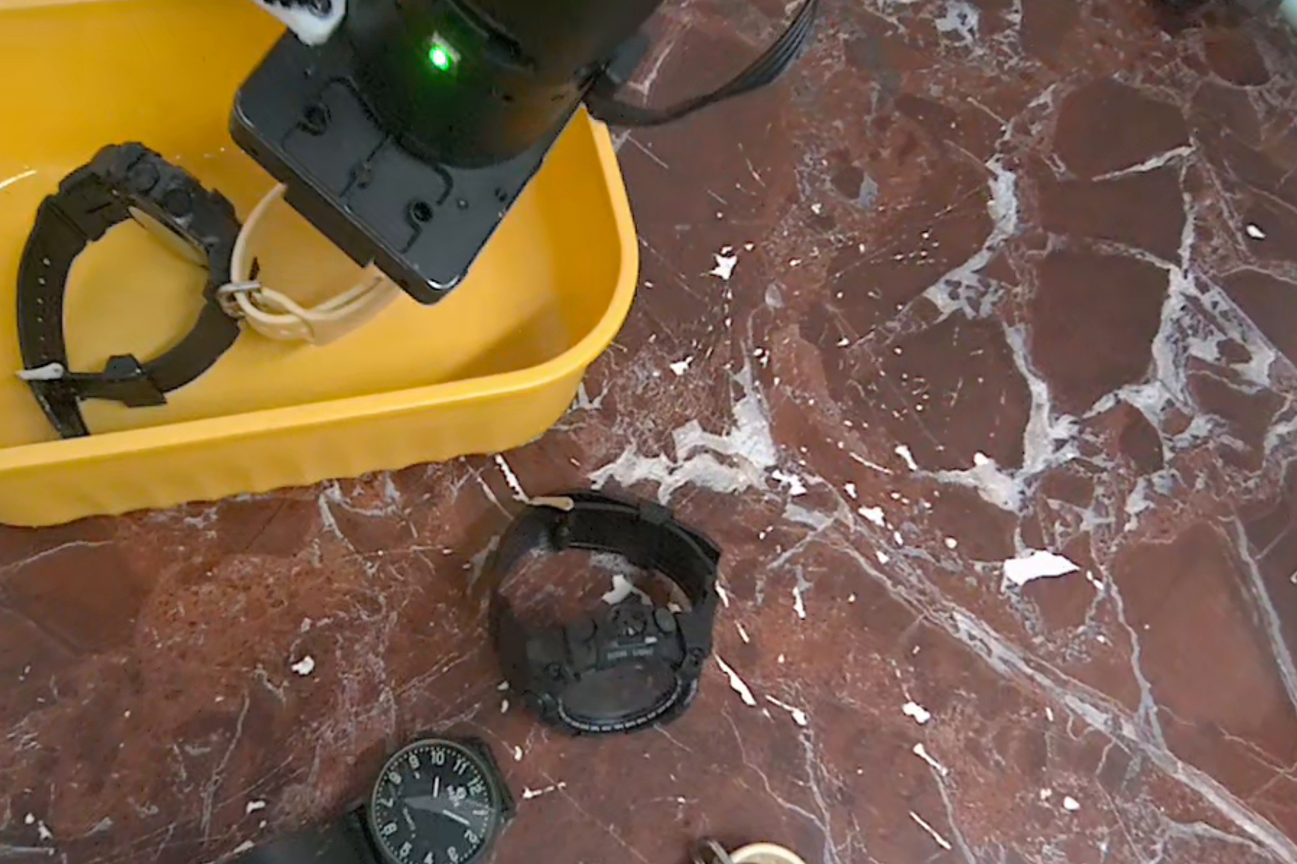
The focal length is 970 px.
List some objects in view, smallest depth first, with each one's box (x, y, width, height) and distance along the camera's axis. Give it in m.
1. black wristwatch: [488, 491, 231, 243], 0.282 m
2. black wristwatch: [16, 142, 224, 296], 0.313 m

